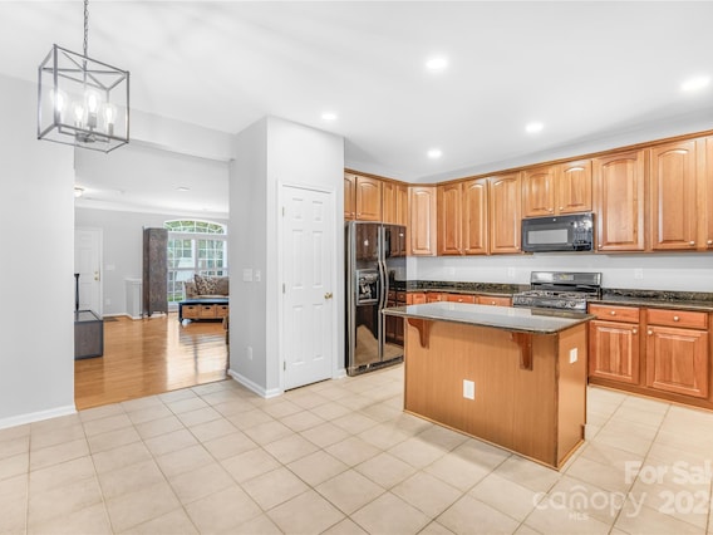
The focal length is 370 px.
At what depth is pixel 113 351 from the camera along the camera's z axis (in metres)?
5.27

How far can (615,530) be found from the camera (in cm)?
179

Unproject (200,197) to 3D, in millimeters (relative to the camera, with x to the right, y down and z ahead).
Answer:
(-3306, -1477, 7736)

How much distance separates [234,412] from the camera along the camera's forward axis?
3158 millimetres

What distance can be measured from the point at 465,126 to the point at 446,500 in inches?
131

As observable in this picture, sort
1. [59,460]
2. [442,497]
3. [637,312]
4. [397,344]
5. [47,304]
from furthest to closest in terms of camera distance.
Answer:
[397,344]
[637,312]
[47,304]
[59,460]
[442,497]

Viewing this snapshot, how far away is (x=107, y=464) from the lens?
2346mm

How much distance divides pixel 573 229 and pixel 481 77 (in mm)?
2246

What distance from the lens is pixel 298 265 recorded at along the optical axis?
3.75m

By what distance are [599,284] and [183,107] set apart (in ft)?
15.5

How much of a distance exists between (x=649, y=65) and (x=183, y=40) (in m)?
3.23

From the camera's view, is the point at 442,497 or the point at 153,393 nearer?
the point at 442,497

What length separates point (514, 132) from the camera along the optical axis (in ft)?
13.0

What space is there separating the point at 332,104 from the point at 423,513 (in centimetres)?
310

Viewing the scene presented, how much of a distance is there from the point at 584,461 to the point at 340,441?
1.61 m

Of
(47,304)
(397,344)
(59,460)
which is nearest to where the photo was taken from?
(59,460)

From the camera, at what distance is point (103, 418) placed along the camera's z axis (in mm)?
3005

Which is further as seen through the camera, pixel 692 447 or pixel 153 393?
pixel 153 393

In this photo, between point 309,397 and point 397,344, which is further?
point 397,344

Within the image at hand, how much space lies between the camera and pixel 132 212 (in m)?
8.76

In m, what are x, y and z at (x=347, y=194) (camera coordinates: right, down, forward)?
(-0.12, -0.92, 4.57)

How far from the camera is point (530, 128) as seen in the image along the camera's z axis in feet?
12.6

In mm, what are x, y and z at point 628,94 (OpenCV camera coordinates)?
(2275, -1446, 3095)
